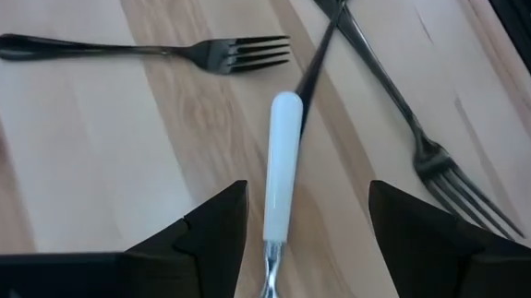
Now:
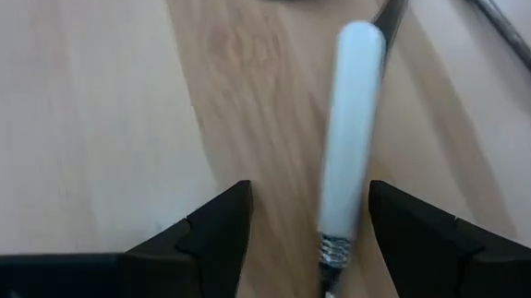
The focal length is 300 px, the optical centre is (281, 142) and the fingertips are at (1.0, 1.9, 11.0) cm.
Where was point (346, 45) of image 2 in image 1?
[277, 111]
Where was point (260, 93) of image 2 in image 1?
[222, 146]
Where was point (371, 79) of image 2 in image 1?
[295, 134]
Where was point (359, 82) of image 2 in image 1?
[286, 136]
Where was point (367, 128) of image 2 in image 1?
[293, 169]
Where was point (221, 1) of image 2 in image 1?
[188, 80]
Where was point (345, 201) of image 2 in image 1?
[280, 218]
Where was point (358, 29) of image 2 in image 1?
[285, 99]
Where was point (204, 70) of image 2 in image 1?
[182, 134]
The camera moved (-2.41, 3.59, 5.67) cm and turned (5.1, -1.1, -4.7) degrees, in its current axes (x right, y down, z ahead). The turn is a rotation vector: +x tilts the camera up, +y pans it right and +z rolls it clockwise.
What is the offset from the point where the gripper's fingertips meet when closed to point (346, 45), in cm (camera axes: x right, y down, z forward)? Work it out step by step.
In image 1: (277, 111)
Lens distortion: small
Without the rotation = (277, 111) rotated by (-5.1, 1.1, 4.7) degrees = (284, 138)
Disparity in y = 138 − 45 = 93 px
Pixels from centre = 138 − 142 = -4 px
Depth = (focal length × move down − pixels from centre × move ahead) ÷ disparity = (300 × 3.59 − (-4) × 5.67) ÷ 93 = (1077 − (-22.68)) ÷ 93 = 1099.68 ÷ 93 = 11.8 cm
Right of the camera = (x − centre x) × depth ÷ focal length = (346 − 281) × 11.8 ÷ 300 = 2.6 cm
Down from the camera = (y − centre y) × depth ÷ focal length = (45 − 142) × 11.8 ÷ 300 = -3.8 cm
Offset = (right, down, depth) − fingertips = (2.6, -3.8, 11.8) − (1.0, 1.9, 11.0) = (1.6, -5.7, 0.8) cm
Would the fingertips close on that exact spot? no
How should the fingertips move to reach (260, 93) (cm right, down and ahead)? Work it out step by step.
In image 1: (222, 146)
Lens distortion: small
Without the rotation = (222, 146) rotated by (-5.1, 1.1, 4.7) degrees = (226, 168)
Disparity in y = 168 − 93 = 75 px
Pixels from centre = 168 − 142 = 26 px
Depth = (focal length × move down − pixels from centre × move ahead) ÷ disparity = (300 × 3.59 − 26 × 5.67) ÷ 75 = (1077 − 147.42) ÷ 75 = 929.58 ÷ 75 = 12.4 cm
Right of the camera = (x − centre x) × depth ÷ focal length = (260 − 281) × 12.4 ÷ 300 = -0.9 cm
Down from the camera = (y − centre y) × depth ÷ focal length = (93 − 142) × 12.4 ÷ 300 = -2.0 cm
Offset = (right, down, depth) − fingertips = (-0.9, -2.0, 12.4) − (1.0, 1.9, 11.0) = (-1.9, -3.9, 1.4) cm
Would the fingertips close on that exact spot? no
